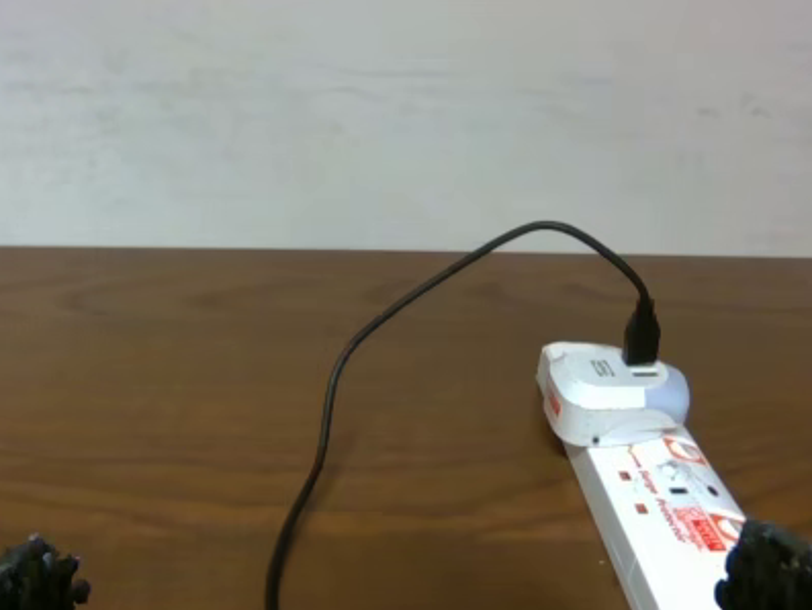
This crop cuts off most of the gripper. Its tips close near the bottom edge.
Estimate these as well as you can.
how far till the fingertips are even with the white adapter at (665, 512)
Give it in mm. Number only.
169
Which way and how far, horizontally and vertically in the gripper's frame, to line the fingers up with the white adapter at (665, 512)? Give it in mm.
right 128; down 117
